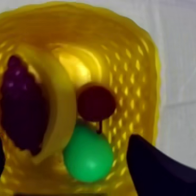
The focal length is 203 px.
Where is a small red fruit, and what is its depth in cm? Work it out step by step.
Pixel: (97, 101)
Edges: (78, 94), (110, 115)
Size in the image = √((110 - 78)² + (115 - 94)²) = 38 px
Actual size ≈ 4.6 cm
Distance = focal length · actual size / size in the image = 203 · 4.6 / 38 = 24.6 cm
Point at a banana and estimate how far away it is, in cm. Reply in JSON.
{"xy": [58, 107], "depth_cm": 22.6}
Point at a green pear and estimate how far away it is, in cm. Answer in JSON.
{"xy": [88, 156], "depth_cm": 22.6}
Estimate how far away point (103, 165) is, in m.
0.227
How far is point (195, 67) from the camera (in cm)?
29.2
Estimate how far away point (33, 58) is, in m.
0.227
